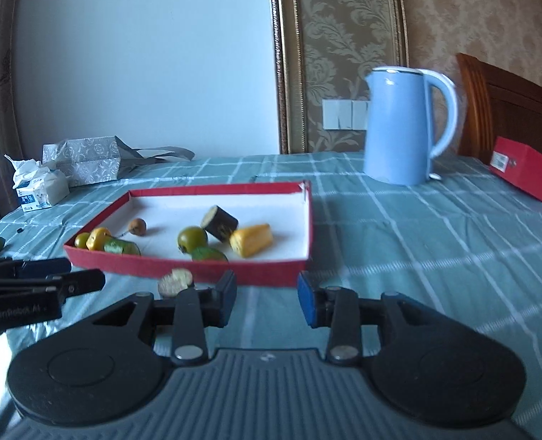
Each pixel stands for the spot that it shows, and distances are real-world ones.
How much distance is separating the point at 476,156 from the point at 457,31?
0.464 m

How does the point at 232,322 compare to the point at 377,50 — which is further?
the point at 377,50

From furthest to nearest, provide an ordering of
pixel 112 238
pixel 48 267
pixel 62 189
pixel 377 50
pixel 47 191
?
pixel 377 50, pixel 62 189, pixel 47 191, pixel 112 238, pixel 48 267

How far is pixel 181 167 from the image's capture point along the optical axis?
650 mm

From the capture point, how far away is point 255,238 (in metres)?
0.297

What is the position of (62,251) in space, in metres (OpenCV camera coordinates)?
(-0.324, 0.052, 0.320)

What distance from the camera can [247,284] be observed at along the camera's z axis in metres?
0.252

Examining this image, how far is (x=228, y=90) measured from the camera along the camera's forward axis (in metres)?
0.726

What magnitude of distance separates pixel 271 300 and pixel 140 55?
887 mm

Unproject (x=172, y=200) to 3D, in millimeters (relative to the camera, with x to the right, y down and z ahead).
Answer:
(-164, -32, 423)

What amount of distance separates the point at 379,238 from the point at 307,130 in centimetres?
51.1

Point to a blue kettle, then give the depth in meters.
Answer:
(405, 128), 0.435 meters

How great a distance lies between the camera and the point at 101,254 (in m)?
0.259

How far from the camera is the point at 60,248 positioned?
326 mm

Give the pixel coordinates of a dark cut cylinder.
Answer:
[220, 222]

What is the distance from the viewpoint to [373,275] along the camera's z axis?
10.14 inches

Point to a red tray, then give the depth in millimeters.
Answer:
[277, 275], 244 millimeters

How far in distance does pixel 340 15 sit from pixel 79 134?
102.9 centimetres

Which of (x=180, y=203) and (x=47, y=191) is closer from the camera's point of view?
(x=180, y=203)

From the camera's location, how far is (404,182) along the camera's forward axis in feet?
1.540

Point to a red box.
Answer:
(526, 170)
